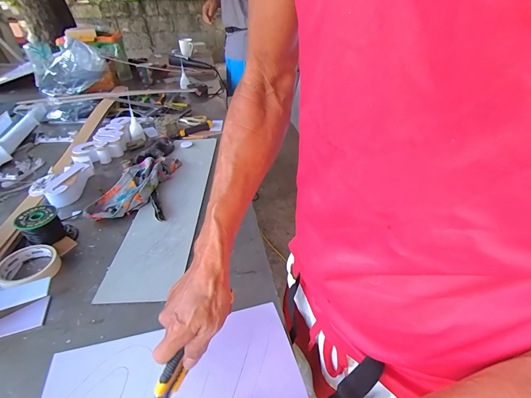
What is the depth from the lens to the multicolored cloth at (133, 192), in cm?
71.1
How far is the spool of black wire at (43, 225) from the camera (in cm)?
56.4
